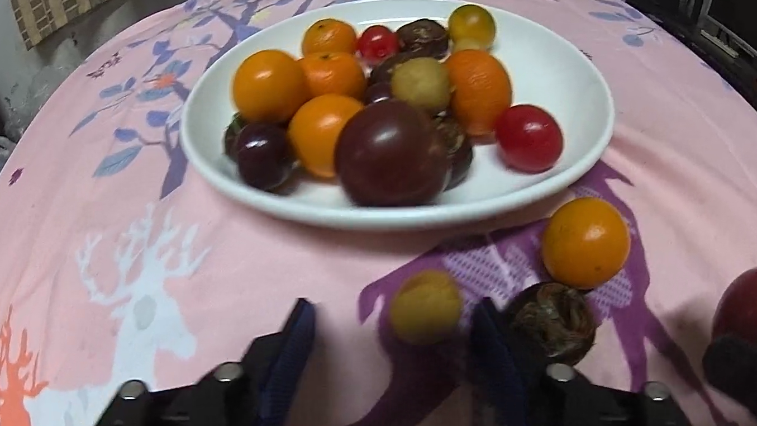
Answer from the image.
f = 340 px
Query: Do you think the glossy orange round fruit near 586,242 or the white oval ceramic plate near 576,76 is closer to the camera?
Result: The glossy orange round fruit
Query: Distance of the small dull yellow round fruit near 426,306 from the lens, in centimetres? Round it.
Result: 11 cm
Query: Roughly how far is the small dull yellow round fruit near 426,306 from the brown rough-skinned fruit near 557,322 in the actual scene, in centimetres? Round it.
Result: 5 cm
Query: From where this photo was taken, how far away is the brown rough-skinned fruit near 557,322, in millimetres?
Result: 103 mm
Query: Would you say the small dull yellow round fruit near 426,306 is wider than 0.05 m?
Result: Nope
